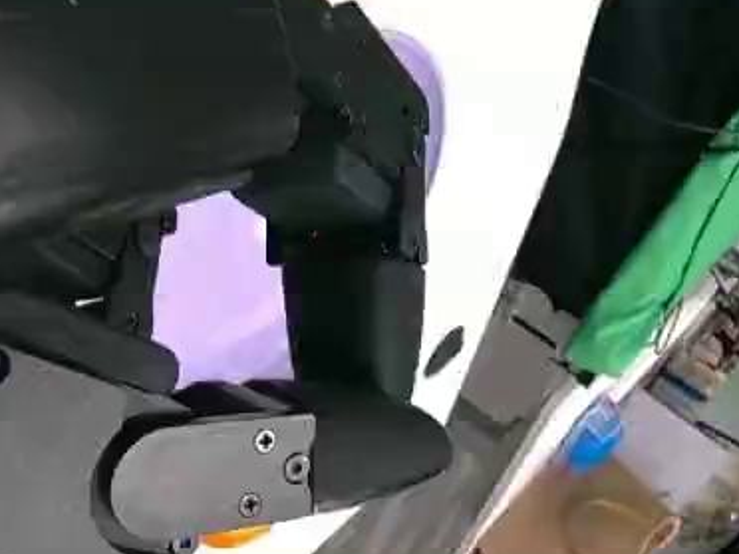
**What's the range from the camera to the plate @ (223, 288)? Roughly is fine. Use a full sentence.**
In this image, the depth of the plate @ (223, 288) is roughly 366 mm.

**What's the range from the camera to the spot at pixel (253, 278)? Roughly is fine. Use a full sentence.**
In this image, the depth of the spot at pixel (253, 278) is roughly 383 mm.

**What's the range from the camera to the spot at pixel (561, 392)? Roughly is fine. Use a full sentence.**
In this image, the depth of the spot at pixel (561, 392) is roughly 1033 mm.

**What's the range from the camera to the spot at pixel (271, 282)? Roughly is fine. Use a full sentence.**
In this image, the depth of the spot at pixel (271, 282) is roughly 399 mm.

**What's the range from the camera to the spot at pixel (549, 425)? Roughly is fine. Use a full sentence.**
In this image, the depth of the spot at pixel (549, 425) is roughly 1089 mm.

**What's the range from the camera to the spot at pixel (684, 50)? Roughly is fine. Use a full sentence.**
In this image, the depth of the spot at pixel (684, 50) is roughly 693 mm.

